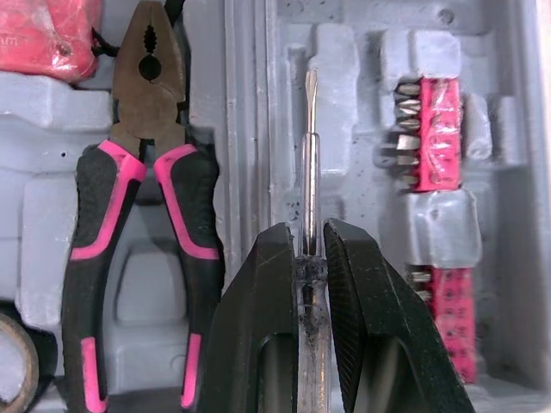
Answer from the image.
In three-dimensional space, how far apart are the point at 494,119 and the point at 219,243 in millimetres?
about 131 millimeters
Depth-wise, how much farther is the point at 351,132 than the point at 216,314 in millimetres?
about 79 millimeters
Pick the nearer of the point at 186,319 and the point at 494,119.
the point at 186,319
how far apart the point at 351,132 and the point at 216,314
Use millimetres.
about 103 millimeters
